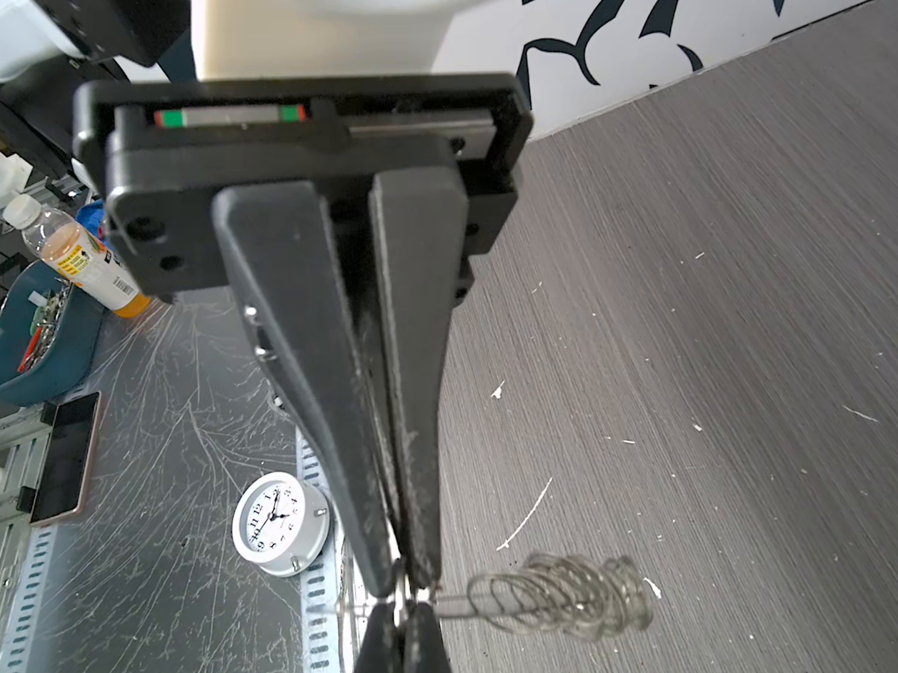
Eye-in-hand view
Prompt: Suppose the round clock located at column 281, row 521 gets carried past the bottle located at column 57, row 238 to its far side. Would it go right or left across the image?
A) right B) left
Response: B

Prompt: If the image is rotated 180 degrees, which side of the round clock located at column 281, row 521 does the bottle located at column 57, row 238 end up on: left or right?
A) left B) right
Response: B

